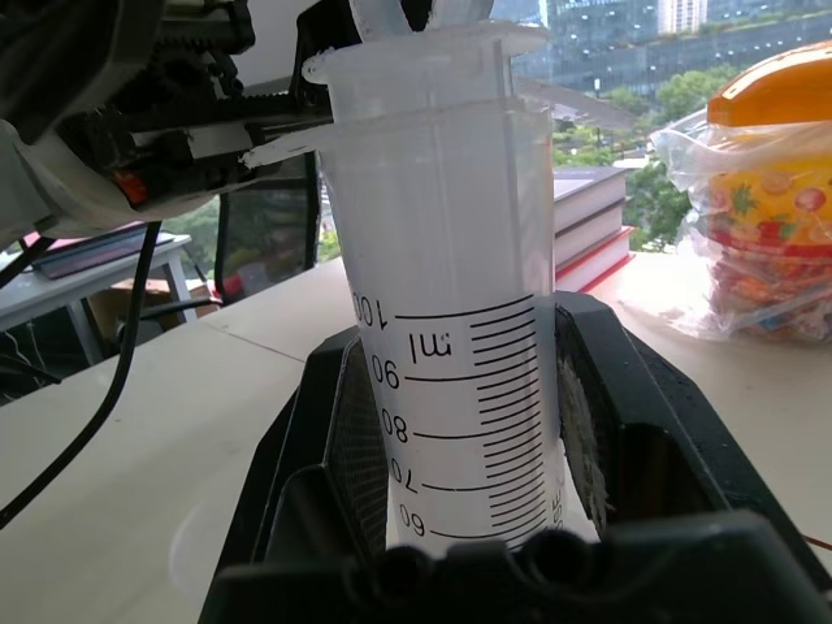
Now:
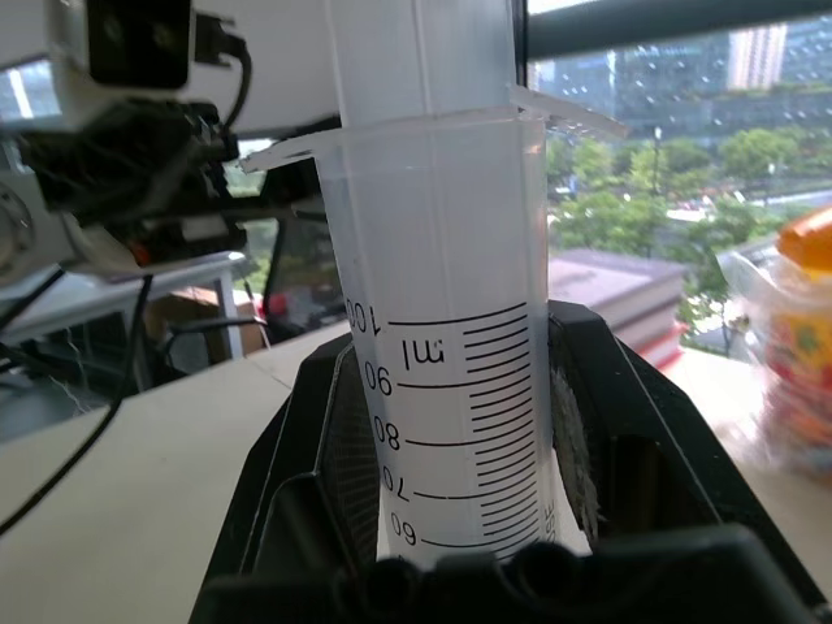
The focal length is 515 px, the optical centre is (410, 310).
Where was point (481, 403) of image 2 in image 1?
moved
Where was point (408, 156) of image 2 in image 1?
moved
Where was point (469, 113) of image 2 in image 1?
moved
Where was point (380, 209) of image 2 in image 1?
moved
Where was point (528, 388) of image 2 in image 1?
moved
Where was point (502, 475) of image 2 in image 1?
moved
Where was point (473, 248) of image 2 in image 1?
moved
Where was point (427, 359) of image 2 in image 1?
moved
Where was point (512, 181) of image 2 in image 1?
moved
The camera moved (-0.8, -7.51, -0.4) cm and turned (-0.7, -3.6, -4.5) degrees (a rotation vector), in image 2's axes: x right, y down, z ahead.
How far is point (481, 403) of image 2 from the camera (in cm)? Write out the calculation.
In image 1: it moved, so can't triangulate
Depth by eye ~ 7.9 cm
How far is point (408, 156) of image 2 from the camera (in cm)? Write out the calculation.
In image 1: it moved, so can't triangulate
Depth by eye ~ 7.0 cm
